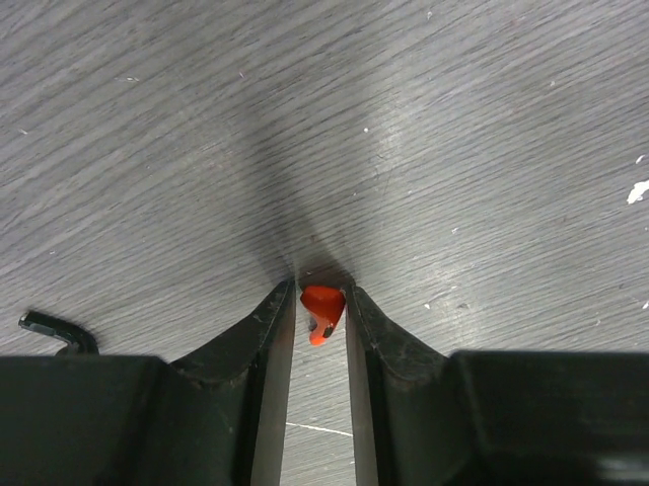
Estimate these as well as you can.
[request] Work out how far the surface at (x=299, y=469) is from the tiny red earbud at pixel (x=321, y=310). A rough figure will do.
[reply] 140 mm.
[request] Work out how far the surface at (x=25, y=89) is from the surface at (x=421, y=298). A rough figure will do.
[reply] 142 mm.
[request] Work out how far the surface at (x=455, y=434) is from the surface at (x=31, y=71). A rough figure will do.
[reply] 125 mm.
[request] Work out how far the surface at (x=419, y=319) is from the surface at (x=442, y=185). A rough figure will do.
[reply] 61 mm.
[request] Please report the distance between the lens and the tiny red earbud at pixel (x=321, y=310). A rough figure will do.
[reply] 146 mm.
[request] Need depth of the surface at (x=299, y=469) from the camera. A rough figure will do.
[reply] 233 mm.
[request] From this vantage point, how far off is the surface at (x=421, y=298)? A rough figure will do.
[reply] 156 mm.
